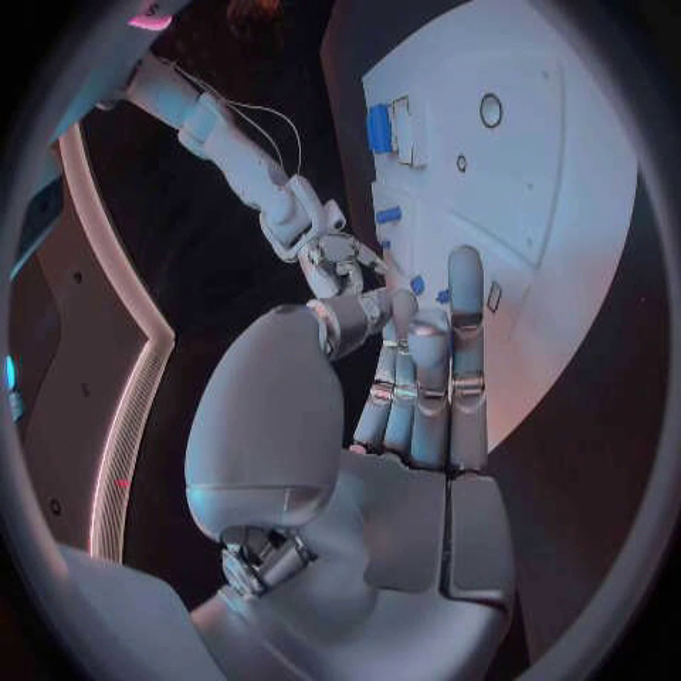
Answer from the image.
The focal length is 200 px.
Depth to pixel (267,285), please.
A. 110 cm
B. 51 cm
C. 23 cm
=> A
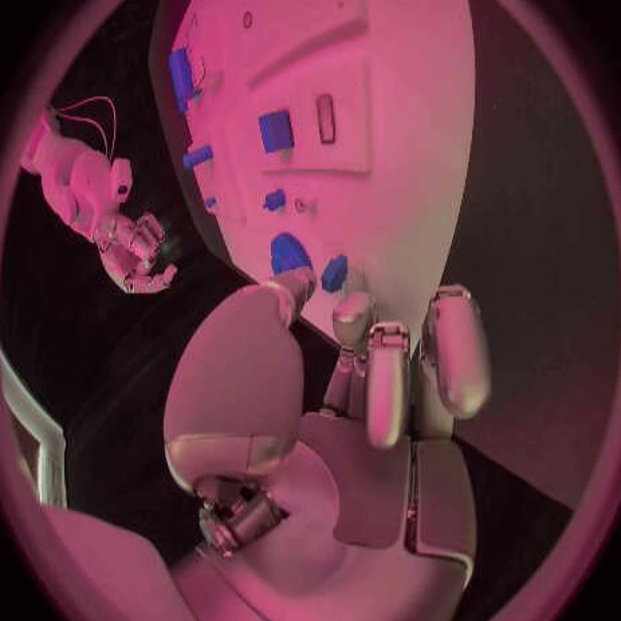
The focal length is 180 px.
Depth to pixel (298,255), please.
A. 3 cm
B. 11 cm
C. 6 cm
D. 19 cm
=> D
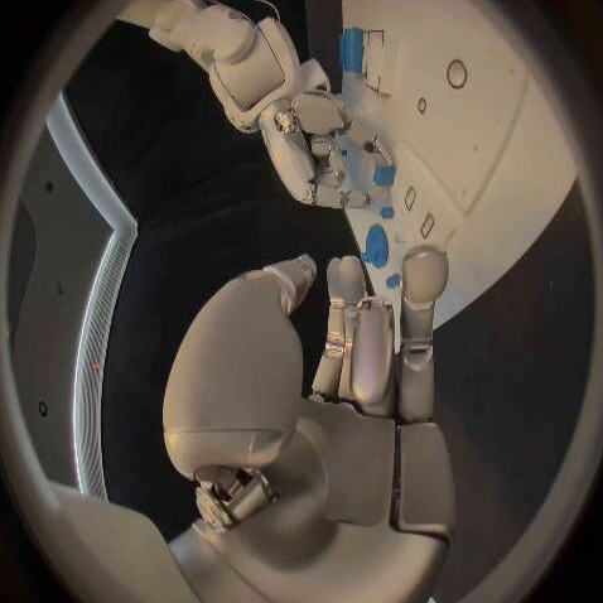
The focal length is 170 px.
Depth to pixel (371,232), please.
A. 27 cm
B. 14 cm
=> A
